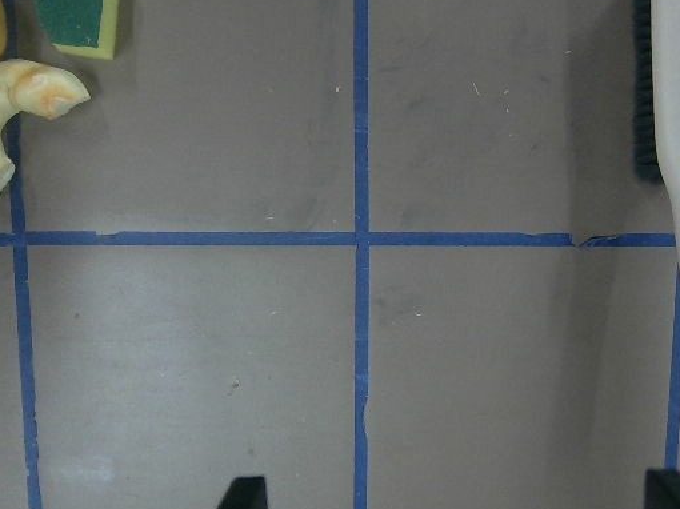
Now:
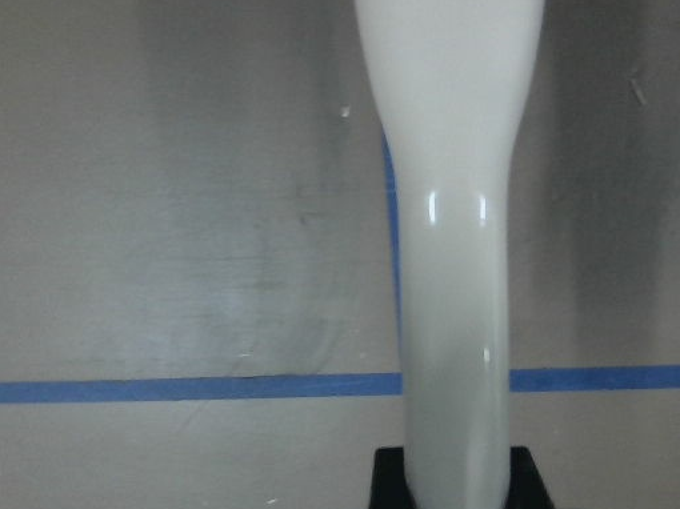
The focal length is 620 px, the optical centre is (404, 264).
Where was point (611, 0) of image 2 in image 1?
[462, 46]
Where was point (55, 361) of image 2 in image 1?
[158, 218]
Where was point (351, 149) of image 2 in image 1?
[337, 108]
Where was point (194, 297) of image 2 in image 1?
[245, 183]
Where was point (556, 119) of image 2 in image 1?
[438, 99]
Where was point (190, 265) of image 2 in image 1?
[245, 165]
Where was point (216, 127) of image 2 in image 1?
[270, 92]
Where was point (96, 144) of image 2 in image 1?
[205, 96]
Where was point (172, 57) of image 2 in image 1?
[252, 56]
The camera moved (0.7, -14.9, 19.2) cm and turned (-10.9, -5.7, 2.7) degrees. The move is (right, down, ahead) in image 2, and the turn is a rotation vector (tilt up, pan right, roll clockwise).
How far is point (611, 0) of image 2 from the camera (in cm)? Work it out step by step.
Match in image 1: (462, 46)
Lens distortion: small
Without the rotation = (462, 46) rotated by (10.9, 5.7, -2.7) degrees = (519, -107)
Parallax in y = -107 - 0 = -107 px
Pixels from centre = -107 - 264 = -371 px
Depth = (focal length · move down - pixels from centre · move ahead) / parallax = (620 · (-14.9) - (-371) · 19.2) / (-107) = (-9238 - (-7123.2)) / (-107) = -2114.8 / (-107) = 19.8 cm
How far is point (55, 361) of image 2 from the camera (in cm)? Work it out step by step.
Match in image 1: (158, 218)
Lens distortion: small
Without the rotation = (158, 218) rotated by (10.9, 5.7, -2.7) degrees = (216, 110)
Parallax in y = 110 - 361 = -251 px
Pixels from centre = 110 - 264 = -154 px
Depth = (focal length · move down - pixels from centre · move ahead) / parallax = (620 · (-14.9) - (-154) · 19.2) / (-251) = (-9238 - (-2956.8)) / (-251) = -6281.2 / (-251) = 25.0 cm
